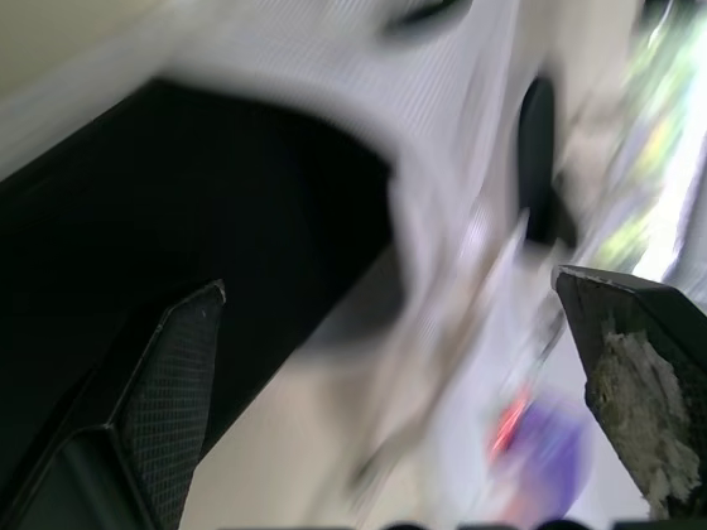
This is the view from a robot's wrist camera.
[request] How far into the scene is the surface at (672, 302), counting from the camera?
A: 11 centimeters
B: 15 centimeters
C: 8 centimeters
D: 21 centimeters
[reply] C
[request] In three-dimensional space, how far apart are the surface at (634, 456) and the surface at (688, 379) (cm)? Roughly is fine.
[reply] 2 centimeters
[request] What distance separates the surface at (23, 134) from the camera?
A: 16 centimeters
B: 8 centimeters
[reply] B
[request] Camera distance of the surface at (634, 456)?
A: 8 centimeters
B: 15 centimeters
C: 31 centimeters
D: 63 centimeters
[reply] A
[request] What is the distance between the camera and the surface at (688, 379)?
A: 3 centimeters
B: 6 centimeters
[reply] B
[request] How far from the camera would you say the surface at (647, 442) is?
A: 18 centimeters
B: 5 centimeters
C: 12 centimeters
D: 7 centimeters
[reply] D
